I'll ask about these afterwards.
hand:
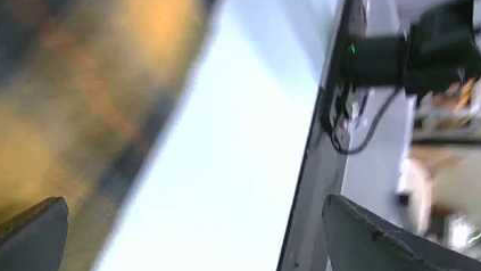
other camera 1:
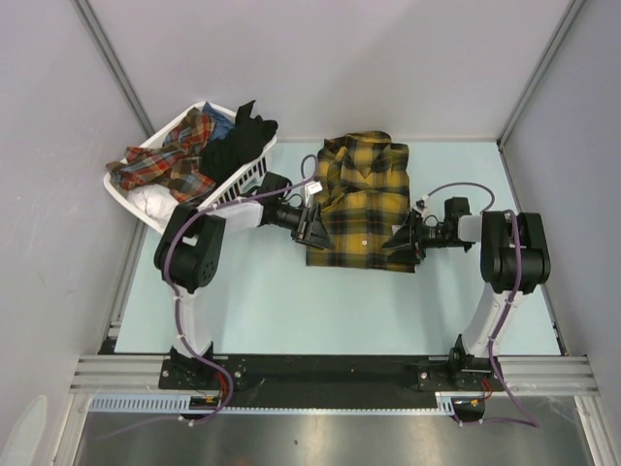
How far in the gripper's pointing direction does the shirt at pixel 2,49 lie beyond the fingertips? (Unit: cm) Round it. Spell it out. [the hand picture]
three centimetres
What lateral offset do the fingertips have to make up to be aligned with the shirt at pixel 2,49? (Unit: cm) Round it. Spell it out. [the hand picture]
left six centimetres
